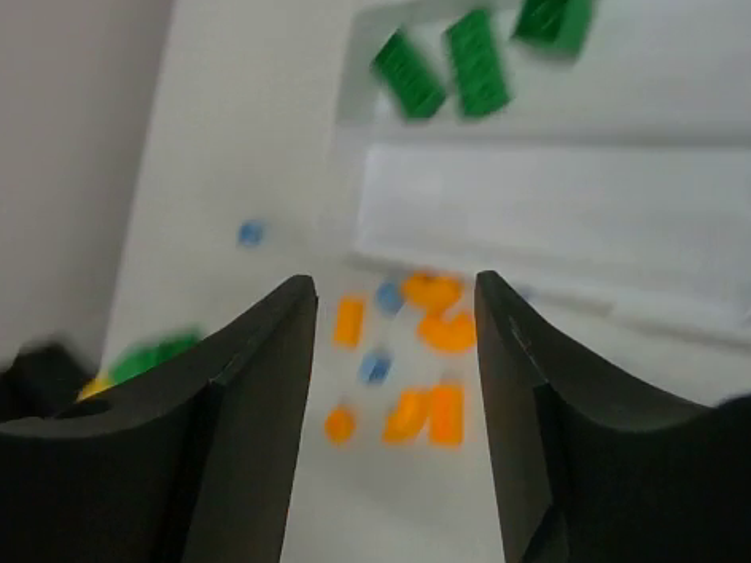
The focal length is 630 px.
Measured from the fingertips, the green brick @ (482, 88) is 22.4 centimeters away.
